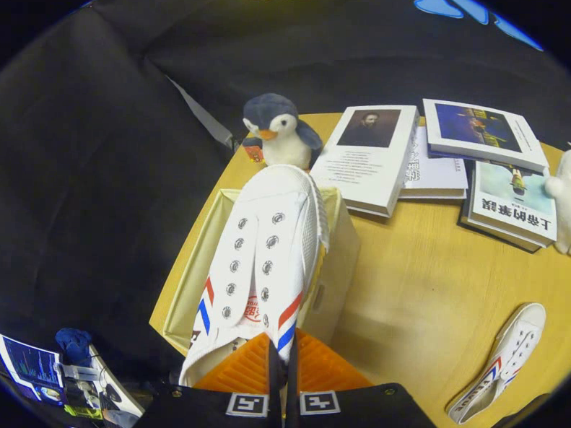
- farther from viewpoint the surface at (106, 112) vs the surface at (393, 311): The surface at (106, 112)
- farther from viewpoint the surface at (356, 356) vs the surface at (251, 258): The surface at (356, 356)
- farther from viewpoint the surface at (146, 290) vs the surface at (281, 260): The surface at (146, 290)
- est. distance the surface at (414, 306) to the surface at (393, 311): 35 mm
